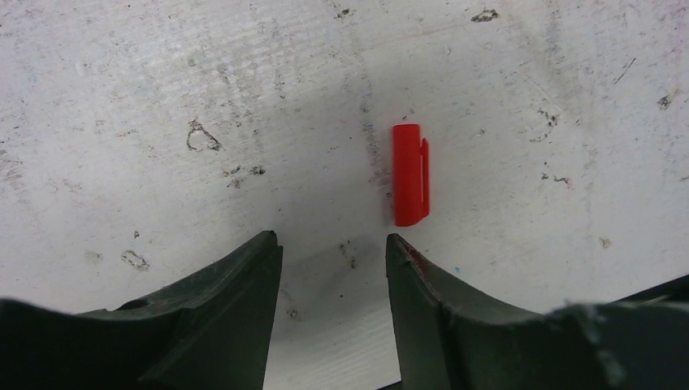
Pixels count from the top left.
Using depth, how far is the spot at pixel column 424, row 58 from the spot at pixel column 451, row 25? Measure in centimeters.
1.6 cm
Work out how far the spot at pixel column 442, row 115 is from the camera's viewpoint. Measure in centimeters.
14.7 cm
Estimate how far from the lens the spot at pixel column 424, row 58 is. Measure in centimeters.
13.9 cm
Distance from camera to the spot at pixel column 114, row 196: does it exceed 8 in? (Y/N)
N
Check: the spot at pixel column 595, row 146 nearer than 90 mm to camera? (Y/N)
N
